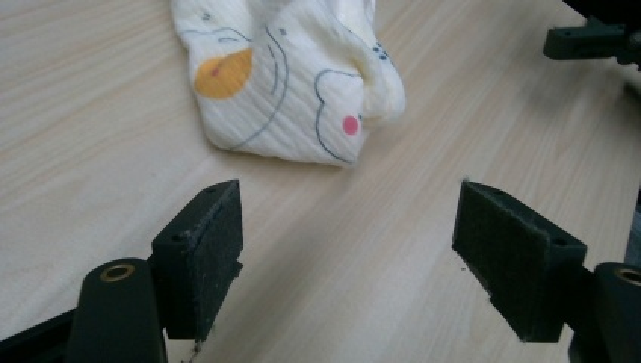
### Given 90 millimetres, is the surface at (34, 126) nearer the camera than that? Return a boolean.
False

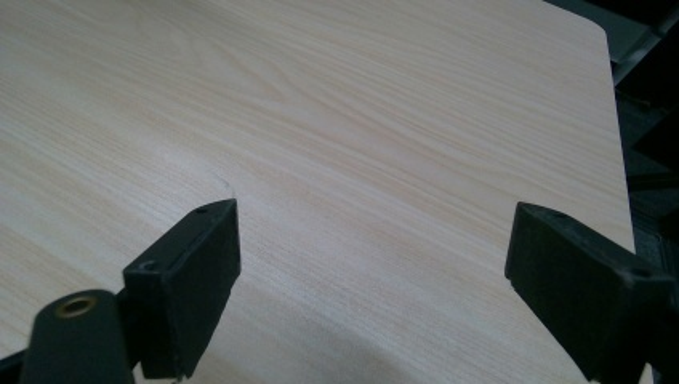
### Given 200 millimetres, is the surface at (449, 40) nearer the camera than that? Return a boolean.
False

